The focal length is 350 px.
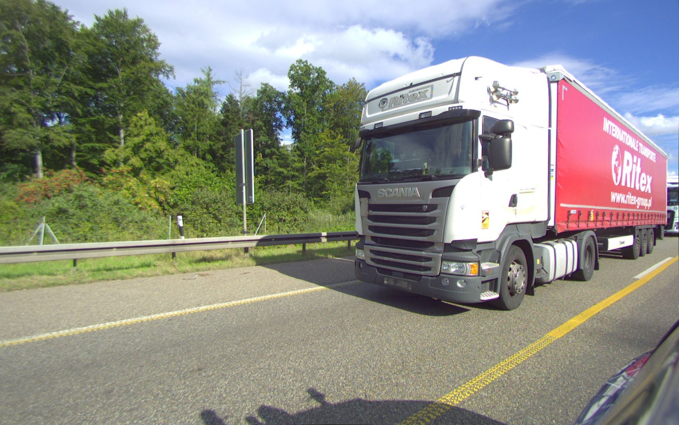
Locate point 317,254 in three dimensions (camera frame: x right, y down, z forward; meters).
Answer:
(-0.56, 1.44, 11.41)

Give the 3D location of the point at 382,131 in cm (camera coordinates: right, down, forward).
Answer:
(78, -123, 581)

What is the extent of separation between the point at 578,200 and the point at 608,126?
9.18 ft

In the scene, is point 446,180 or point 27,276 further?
point 27,276

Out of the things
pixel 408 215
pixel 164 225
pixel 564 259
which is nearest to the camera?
pixel 408 215

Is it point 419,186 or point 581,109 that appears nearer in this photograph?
point 419,186

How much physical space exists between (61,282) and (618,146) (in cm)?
1319

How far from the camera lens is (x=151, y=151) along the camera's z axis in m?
27.6

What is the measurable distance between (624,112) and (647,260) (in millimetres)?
4631

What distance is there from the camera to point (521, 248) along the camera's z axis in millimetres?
5462

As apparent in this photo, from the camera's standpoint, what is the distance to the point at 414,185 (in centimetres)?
523

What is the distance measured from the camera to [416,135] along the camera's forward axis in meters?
7.33

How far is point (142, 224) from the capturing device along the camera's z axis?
48.3ft

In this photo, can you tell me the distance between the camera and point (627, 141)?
378 inches

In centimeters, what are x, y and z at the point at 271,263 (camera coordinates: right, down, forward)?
(-174, 145, 963)

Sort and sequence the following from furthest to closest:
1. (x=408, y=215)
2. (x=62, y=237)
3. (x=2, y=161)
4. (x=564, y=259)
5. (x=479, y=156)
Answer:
1. (x=2, y=161)
2. (x=62, y=237)
3. (x=564, y=259)
4. (x=408, y=215)
5. (x=479, y=156)

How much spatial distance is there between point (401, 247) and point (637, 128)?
975cm

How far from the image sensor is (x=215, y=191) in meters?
19.5

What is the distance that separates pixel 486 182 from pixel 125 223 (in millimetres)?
14342

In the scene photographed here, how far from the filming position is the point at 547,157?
605 cm

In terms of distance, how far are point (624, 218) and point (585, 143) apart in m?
4.16

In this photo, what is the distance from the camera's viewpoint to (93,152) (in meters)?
50.4
